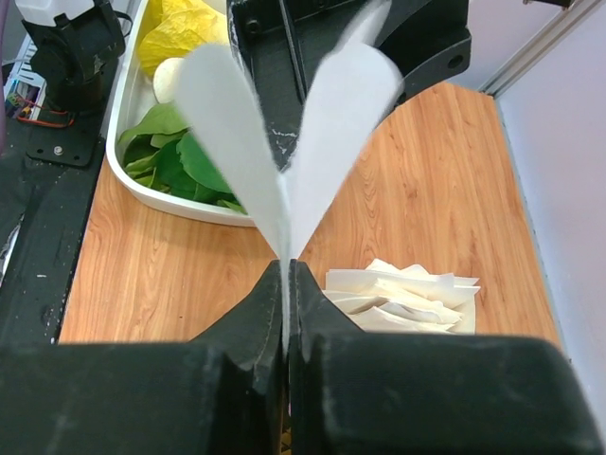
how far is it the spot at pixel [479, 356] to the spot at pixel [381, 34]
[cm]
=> roughly 15.3 cm
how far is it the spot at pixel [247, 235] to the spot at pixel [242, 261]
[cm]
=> roughly 3.6 cm
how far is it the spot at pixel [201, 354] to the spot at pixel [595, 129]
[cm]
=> roughly 83.4 cm
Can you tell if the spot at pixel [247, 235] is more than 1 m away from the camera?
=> no
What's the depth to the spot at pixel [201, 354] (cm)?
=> roughly 3.4 cm
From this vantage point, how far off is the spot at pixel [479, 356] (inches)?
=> roughly 1.3 in
